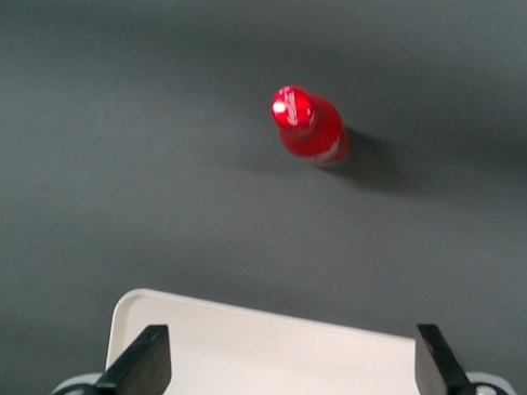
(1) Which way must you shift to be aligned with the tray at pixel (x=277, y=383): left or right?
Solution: Left
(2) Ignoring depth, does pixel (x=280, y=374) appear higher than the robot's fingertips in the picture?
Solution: No
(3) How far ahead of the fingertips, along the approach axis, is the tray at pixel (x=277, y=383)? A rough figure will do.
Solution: 11 inches
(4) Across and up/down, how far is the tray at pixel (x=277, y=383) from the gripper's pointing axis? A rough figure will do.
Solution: 1 inch left; 8 inches down
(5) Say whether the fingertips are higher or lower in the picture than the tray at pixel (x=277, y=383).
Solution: Higher
